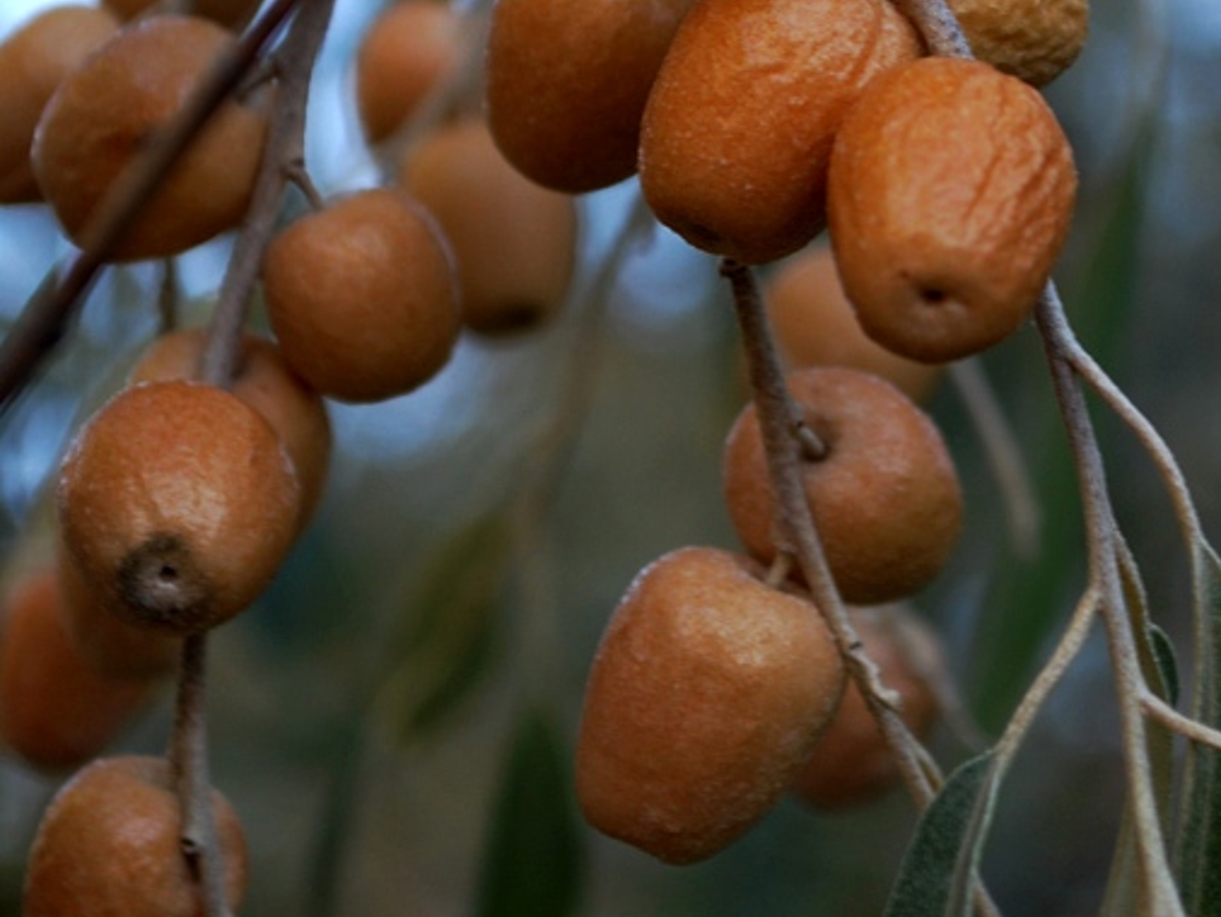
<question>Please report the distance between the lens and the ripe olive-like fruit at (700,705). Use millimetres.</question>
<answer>about 192mm</answer>
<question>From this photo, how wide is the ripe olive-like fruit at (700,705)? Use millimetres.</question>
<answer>about 13mm</answer>
